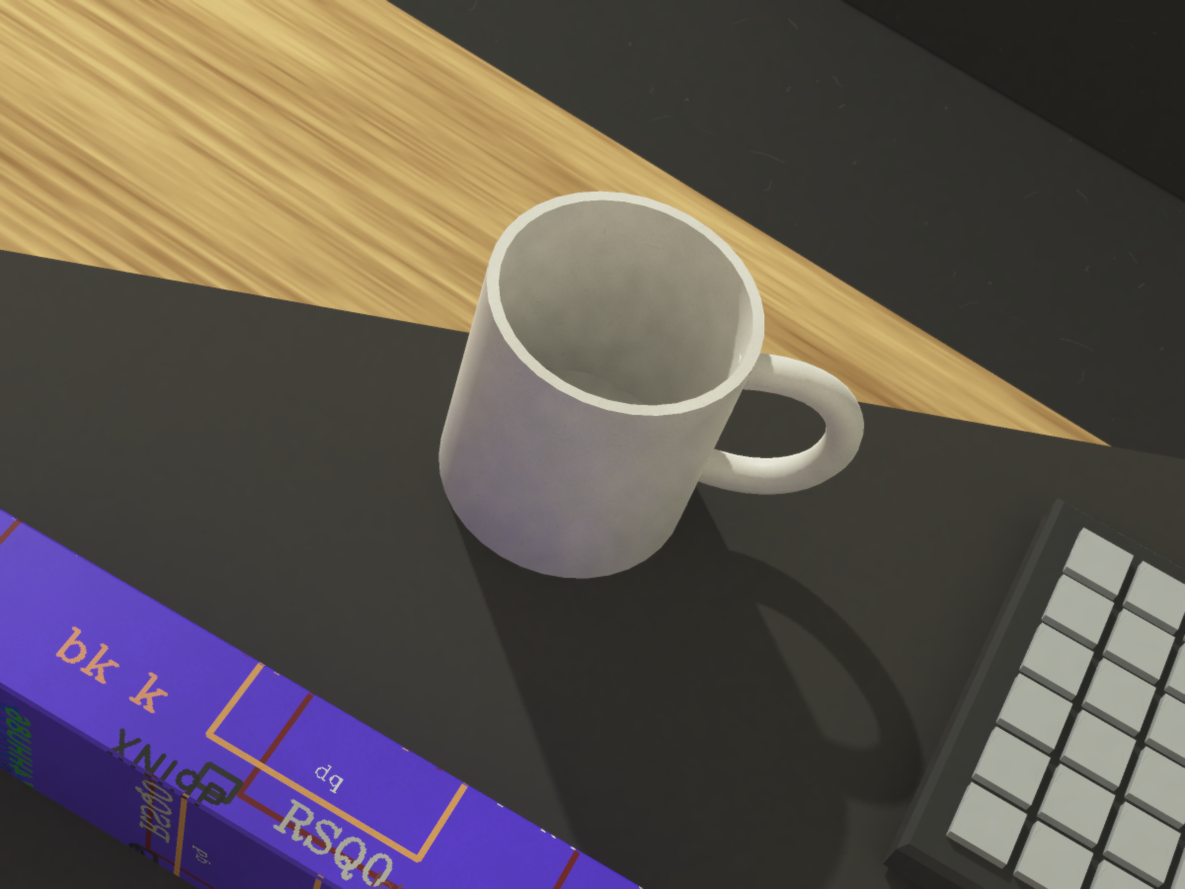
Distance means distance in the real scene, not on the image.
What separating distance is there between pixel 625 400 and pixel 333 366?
85 mm

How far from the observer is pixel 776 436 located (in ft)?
1.79

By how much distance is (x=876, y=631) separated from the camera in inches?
20.18

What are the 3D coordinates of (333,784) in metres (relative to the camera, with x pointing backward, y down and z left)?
(-0.403, 0.074, 0.057)

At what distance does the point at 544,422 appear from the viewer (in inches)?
17.69

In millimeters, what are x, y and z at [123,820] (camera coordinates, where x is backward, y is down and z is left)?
(-420, 86, 107)

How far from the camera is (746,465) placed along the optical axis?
1.658ft

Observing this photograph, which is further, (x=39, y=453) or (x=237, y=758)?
(x=39, y=453)

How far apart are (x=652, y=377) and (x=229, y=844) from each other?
190 mm

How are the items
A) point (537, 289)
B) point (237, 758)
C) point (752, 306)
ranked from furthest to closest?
point (537, 289)
point (752, 306)
point (237, 758)

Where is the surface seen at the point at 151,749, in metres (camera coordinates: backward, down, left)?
(-0.398, 0.066, 0.095)

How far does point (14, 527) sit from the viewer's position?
421 mm

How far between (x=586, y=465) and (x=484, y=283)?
0.05 m

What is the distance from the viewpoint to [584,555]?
49.1 centimetres

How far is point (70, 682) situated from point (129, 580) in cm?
7.0

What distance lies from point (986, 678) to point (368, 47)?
0.28m

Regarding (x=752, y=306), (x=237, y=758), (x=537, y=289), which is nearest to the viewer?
(x=237, y=758)

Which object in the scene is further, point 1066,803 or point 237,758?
point 1066,803

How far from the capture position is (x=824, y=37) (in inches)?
69.68

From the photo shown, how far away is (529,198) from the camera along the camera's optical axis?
1.895 feet

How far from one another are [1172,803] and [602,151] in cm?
26.6

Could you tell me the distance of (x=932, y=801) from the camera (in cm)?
47.0
